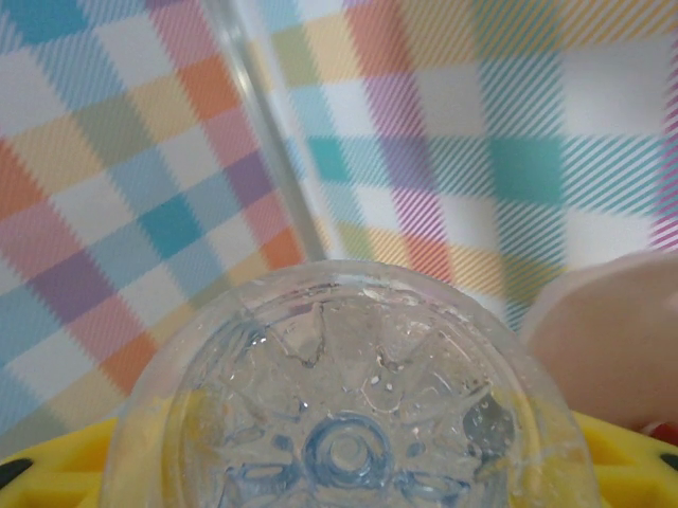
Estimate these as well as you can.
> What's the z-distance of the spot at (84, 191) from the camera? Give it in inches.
Approx. 23.8 in.
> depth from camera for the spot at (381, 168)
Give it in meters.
Approx. 0.660 m.
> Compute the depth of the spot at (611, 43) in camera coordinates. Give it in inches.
Approx. 14.4 in.
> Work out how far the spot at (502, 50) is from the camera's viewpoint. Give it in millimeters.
Approx. 432 mm.
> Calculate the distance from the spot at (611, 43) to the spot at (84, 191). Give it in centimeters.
Approx. 66.3 cm.
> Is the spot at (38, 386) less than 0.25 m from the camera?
No.
